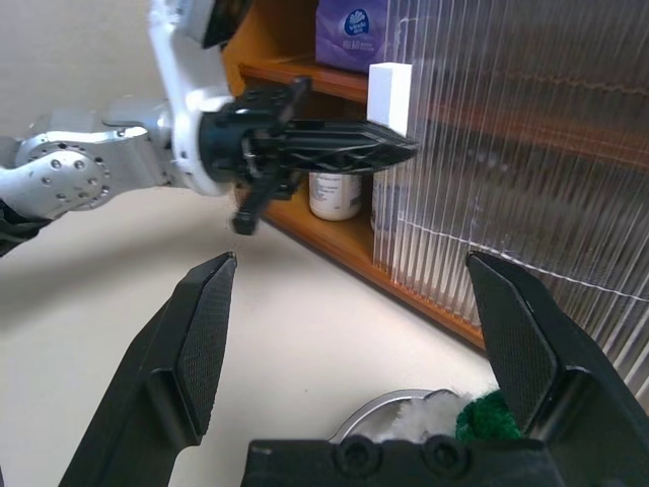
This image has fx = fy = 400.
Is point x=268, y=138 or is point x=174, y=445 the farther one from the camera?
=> Point x=268, y=138
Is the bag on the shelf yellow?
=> No, it's purple.
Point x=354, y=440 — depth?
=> Roughly 61 mm
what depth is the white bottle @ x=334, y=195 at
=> Roughly 399 mm
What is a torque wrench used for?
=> It tightens bolts or nuts to a specific torque.
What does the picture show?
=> A robot arm reaches toward a wooden shelf unit with a ribbed clear door, while black gripper jaws in the foreground sit over a round metallic dish with fluffy white and green things.
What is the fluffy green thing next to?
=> It is next to a fluffy white thing.
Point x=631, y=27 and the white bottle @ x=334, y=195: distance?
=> Roughly 264 mm
